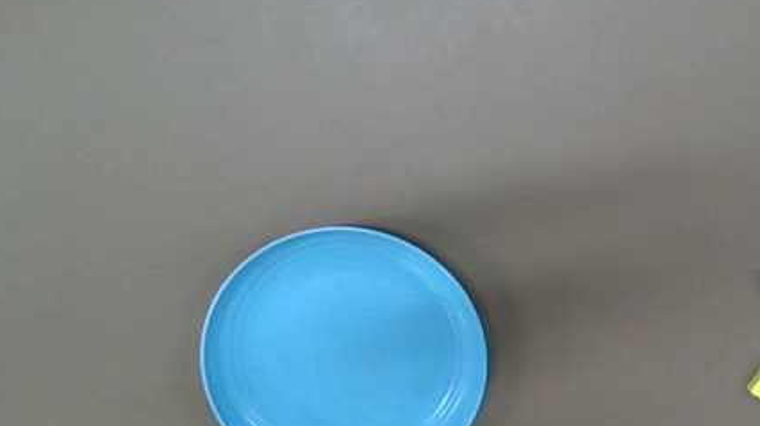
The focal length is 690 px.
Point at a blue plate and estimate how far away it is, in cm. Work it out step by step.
Location: (343, 357)
Opposite edges: (200, 359), (486, 359)
Size in the image = 486 - 200 = 286 px
Real size ≈ 19.7 cm
Depth = focal length × real size / size in the image = 690 × 19.7 / 286 = 47.5 cm
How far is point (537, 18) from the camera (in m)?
0.46
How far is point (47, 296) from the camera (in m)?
0.48
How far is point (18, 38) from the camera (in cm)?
44.6
